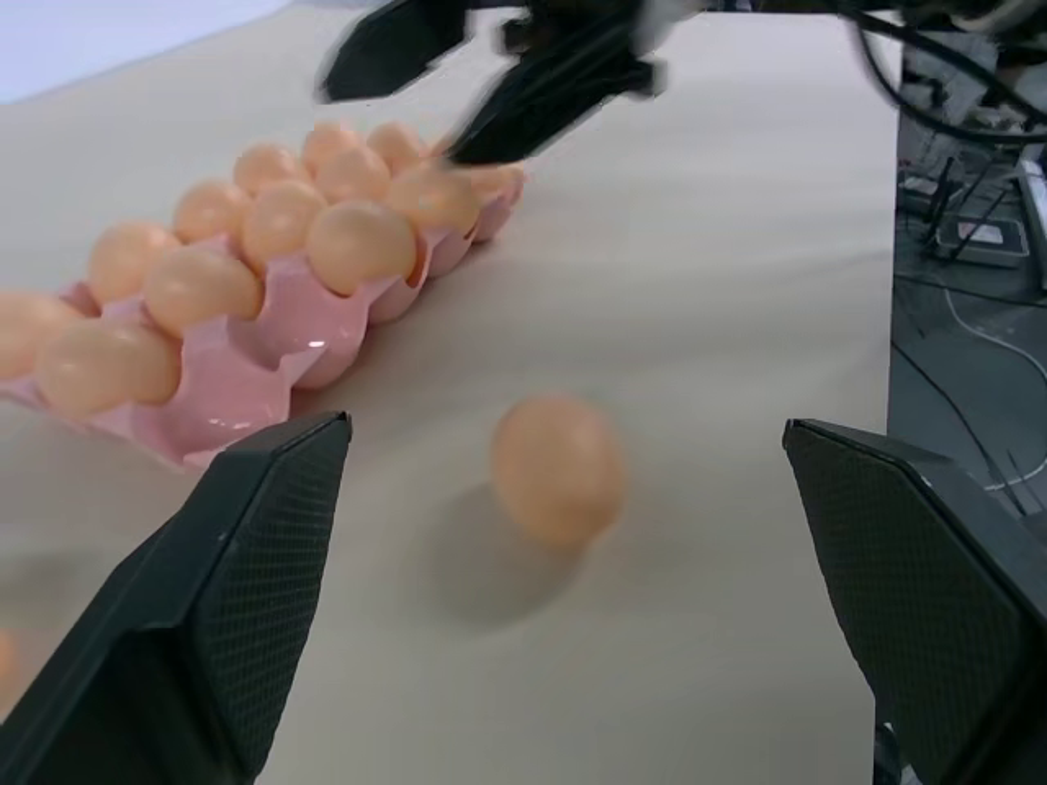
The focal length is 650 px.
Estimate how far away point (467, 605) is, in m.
0.181
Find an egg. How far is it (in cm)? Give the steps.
Location: (558, 462)
Edge pixels: (558, 396), (558, 547)
Size in pixels = 547 - 396 = 151 px
Real size ~ 4.2 cm
Depth = focal length * real size / size in pixels = 650 * 4.2 / 151 = 18.1 cm
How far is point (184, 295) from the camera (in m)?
0.221
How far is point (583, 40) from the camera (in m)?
0.210
